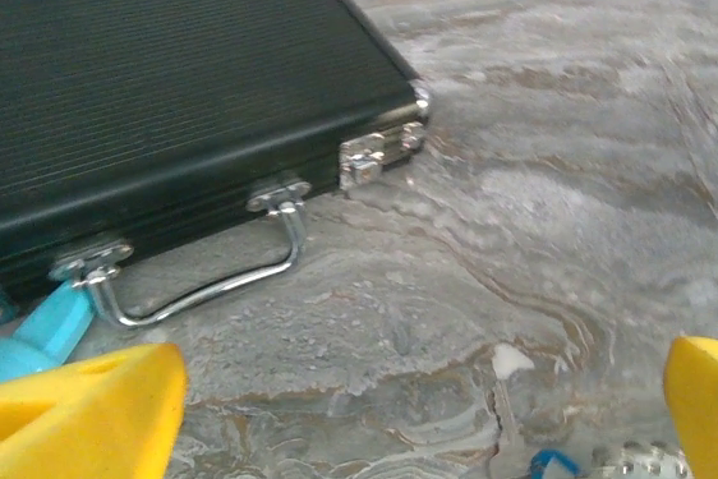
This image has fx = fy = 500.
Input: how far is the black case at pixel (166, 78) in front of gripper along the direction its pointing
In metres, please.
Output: 0.203 metres forward.
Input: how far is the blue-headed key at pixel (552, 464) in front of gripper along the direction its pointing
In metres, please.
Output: 0.077 metres forward.
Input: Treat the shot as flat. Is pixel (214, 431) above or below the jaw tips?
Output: Pixel (214, 431) appears below the jaw tips in the shot.
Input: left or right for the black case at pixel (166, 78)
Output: Confirmed: left.
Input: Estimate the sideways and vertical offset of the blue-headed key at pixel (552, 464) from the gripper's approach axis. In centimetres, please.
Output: It's 5.9 centimetres right and 13.7 centimetres down in the gripper's frame.
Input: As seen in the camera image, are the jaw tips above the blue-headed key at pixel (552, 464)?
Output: Yes.
